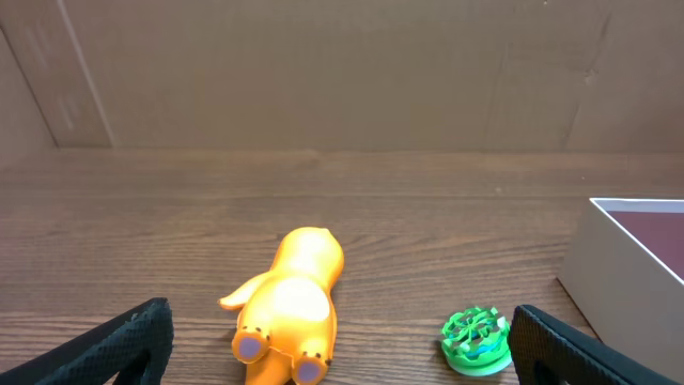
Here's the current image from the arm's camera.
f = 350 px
In image space, the end effector points at the orange plush toy at (283, 341) after moving down.
Along the tool axis, the orange plush toy at (283, 341) sits beyond the tool tip by 8 cm.
To bring the tool in line with the orange plush toy at (283, 341), nudge it left.
